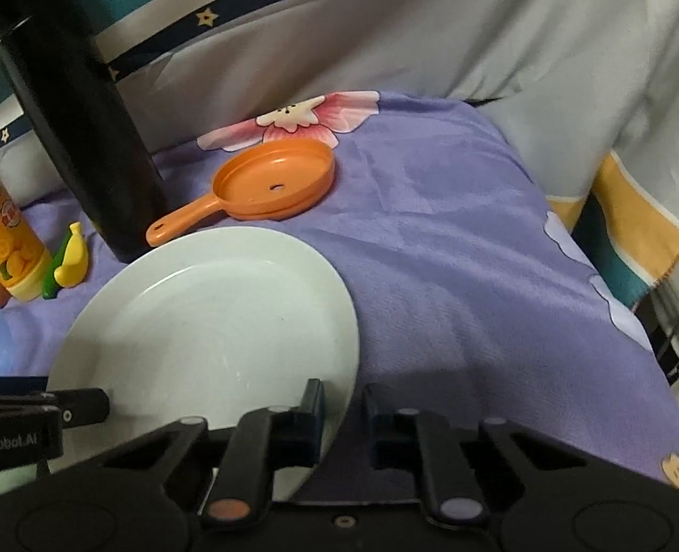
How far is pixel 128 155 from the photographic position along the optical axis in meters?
0.234

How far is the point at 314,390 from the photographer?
0.128 meters

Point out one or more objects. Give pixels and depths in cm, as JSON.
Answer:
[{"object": "purple floral cloth", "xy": [462, 244], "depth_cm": 21.4}]

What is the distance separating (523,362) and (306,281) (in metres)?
0.117

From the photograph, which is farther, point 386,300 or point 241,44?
point 241,44

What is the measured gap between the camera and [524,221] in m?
0.227

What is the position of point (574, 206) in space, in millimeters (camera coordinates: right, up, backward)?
(226, 70, -330)

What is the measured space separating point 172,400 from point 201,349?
0.106 ft

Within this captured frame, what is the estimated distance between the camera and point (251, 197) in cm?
28.1

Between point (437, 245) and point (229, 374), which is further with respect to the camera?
point (437, 245)

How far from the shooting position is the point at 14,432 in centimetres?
9.2

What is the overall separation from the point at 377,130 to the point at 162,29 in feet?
0.631

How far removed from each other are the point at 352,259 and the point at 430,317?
0.190 feet

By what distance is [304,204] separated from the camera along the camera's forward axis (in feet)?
0.856

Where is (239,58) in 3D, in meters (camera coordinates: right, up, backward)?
(-0.077, 0.169, -0.268)

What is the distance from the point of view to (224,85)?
29.1 centimetres

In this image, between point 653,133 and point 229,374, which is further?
point 653,133

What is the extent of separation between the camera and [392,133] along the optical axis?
311 millimetres
